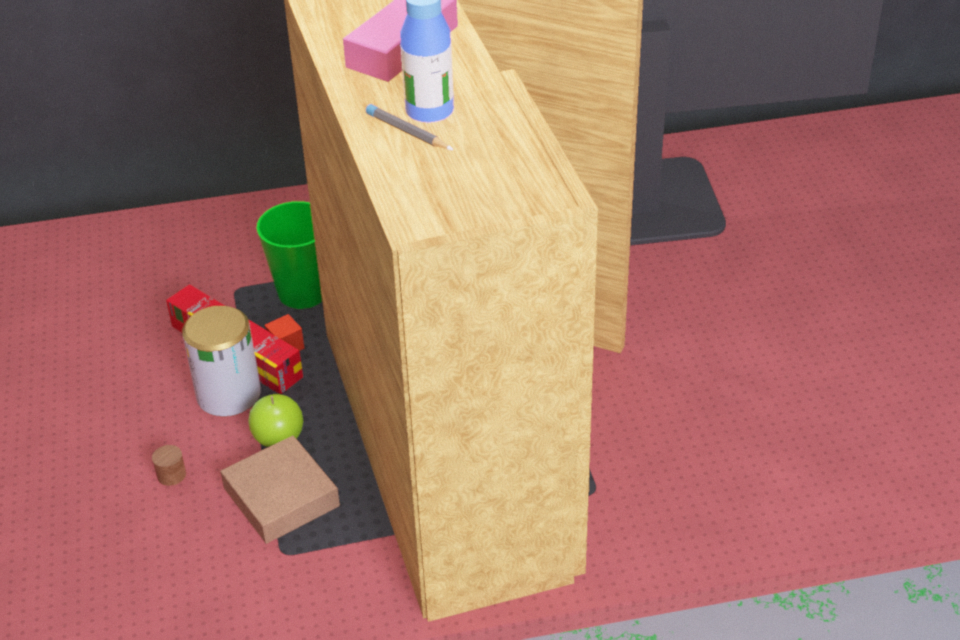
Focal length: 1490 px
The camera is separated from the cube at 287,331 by 5.8 feet.
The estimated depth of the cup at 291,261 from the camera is 5.8 feet.
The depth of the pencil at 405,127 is 4.2 feet.
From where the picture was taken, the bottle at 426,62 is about 4.1 feet away.
